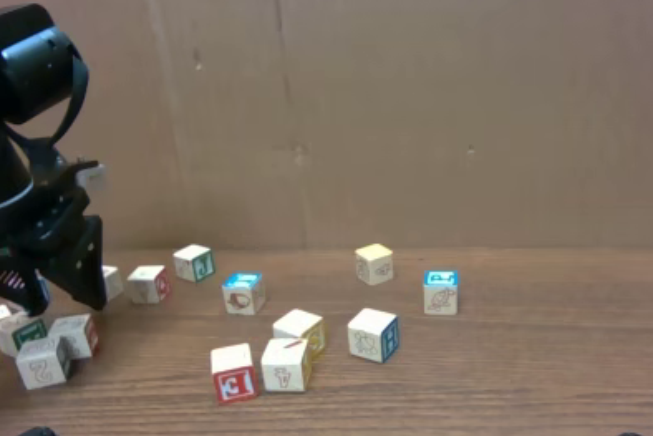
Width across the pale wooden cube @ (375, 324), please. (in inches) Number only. 1.6
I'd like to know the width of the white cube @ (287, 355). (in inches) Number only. 1.5
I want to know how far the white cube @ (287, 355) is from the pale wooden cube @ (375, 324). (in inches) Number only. 3.0
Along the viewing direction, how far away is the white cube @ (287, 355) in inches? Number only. 15.8
